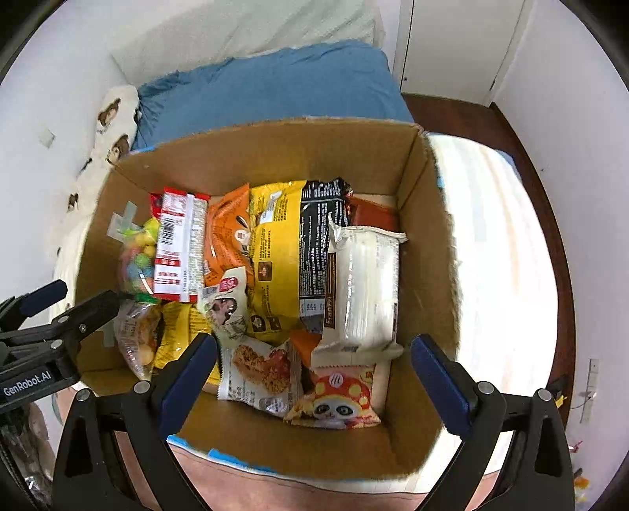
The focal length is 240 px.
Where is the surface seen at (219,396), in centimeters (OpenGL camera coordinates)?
(-10.9, -16.1, -26.1)

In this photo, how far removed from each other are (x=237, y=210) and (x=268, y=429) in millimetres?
250

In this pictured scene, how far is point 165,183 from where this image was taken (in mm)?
304

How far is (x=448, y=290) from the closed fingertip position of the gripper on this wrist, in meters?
0.106

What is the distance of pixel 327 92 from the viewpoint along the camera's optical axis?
2.270 ft

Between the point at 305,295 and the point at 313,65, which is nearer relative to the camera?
the point at 305,295

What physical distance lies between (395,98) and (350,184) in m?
0.673

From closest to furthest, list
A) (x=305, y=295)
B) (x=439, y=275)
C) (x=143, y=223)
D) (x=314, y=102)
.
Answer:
(x=439, y=275) → (x=305, y=295) → (x=143, y=223) → (x=314, y=102)

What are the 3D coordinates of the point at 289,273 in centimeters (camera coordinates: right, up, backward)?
(-1.7, -0.8, -24.8)

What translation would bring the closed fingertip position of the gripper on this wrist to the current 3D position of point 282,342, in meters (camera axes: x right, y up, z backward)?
(-0.027, -0.047, -0.128)

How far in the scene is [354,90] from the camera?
2.233 feet

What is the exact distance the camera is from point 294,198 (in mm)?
261

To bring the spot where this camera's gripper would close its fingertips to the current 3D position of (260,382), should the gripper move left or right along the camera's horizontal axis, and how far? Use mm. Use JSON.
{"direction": "left", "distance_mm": 52}

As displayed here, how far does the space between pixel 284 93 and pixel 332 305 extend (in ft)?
2.684

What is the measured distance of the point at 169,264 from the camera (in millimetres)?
277

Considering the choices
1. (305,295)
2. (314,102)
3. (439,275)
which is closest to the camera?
(439,275)

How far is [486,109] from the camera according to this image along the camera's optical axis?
44.25 inches

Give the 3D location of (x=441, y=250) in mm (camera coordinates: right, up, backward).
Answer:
(104, 12, -171)

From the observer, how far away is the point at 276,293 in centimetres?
25.1

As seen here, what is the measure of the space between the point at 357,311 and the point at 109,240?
348 mm

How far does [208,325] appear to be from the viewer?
0.893 feet

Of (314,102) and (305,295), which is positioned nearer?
(305,295)

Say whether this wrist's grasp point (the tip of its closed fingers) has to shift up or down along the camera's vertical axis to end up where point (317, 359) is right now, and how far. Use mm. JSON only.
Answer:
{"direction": "down", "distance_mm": 51}

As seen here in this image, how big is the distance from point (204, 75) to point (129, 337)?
1.148 metres

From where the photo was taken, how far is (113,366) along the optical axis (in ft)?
0.883

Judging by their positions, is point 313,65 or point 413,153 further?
point 313,65

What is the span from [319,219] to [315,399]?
180 mm
